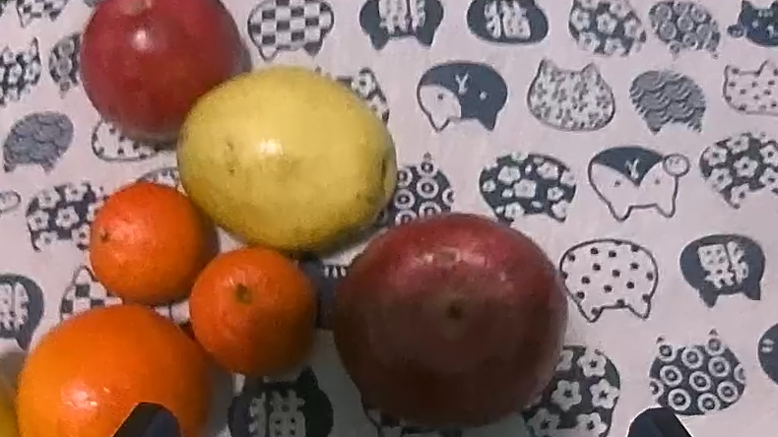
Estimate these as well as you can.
Coming at the dark red apple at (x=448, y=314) from the side opposite the fruit at (x=284, y=155): is that the left or right in the camera image?
=> right
Would a robot that believes the dark red apple is further right than the fruit at (x=284, y=155) in this view be mistaken?
=> no
To centre the orange at (x=109, y=359) in the frame, would a left or right pan of the camera help?
=> left
